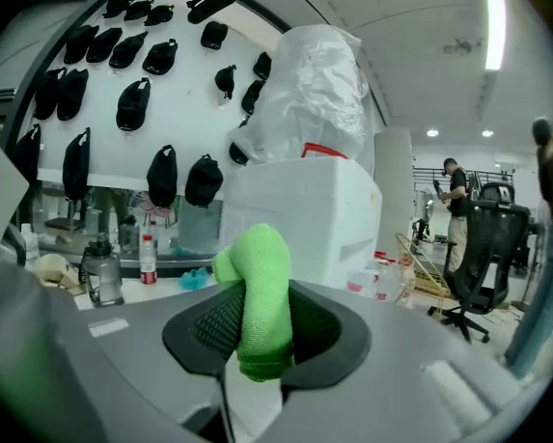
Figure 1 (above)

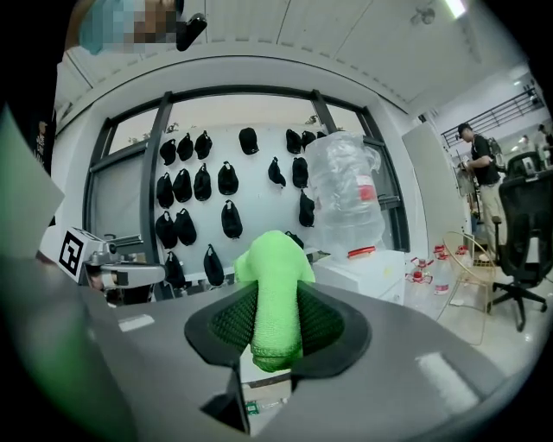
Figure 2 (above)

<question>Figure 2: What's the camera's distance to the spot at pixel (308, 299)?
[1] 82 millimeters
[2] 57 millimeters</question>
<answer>[1]</answer>
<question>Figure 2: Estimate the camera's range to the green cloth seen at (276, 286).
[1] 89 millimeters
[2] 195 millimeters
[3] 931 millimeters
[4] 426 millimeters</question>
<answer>[1]</answer>
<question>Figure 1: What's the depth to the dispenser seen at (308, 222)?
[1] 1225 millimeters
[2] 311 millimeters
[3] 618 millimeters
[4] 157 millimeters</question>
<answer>[4]</answer>
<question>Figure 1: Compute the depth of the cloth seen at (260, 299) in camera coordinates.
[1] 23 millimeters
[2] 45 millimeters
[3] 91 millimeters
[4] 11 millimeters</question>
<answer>[3]</answer>
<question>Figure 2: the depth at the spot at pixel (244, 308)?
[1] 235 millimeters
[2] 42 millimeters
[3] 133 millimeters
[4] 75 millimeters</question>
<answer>[4]</answer>
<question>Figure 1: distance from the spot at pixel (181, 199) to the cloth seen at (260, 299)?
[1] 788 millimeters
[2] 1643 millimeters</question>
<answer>[1]</answer>
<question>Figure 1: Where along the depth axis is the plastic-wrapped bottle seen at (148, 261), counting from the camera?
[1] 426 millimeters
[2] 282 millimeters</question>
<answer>[1]</answer>
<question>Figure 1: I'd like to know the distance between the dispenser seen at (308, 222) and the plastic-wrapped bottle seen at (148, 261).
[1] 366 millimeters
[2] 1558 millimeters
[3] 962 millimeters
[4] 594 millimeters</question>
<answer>[4]</answer>
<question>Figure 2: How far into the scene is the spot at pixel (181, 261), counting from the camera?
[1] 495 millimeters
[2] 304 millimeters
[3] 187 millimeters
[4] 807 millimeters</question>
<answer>[4]</answer>
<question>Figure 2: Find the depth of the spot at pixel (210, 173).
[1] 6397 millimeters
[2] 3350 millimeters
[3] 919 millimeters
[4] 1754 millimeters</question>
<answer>[3]</answer>
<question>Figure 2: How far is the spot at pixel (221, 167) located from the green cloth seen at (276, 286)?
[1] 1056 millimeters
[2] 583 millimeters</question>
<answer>[1]</answer>
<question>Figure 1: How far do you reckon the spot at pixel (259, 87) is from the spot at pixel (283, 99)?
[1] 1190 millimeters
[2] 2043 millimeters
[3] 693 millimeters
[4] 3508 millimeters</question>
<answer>[3]</answer>
